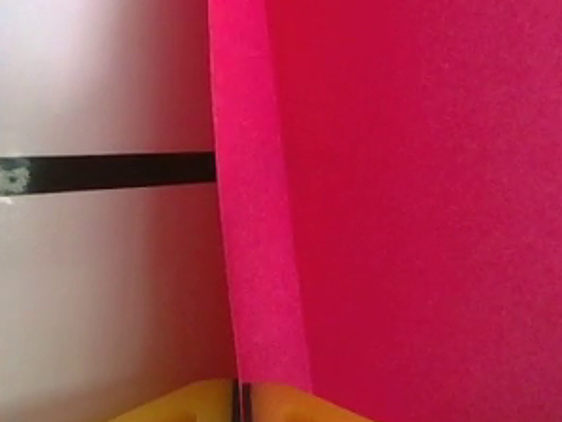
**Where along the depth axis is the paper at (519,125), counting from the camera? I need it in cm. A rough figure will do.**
approx. 9 centimetres

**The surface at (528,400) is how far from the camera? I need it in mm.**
approx. 102 millimetres

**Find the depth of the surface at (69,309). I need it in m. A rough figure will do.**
approx. 0.08 metres

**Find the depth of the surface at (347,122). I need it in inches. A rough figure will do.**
approx. 4 inches

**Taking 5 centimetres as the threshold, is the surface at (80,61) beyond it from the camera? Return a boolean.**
true

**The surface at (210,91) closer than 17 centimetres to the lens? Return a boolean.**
true

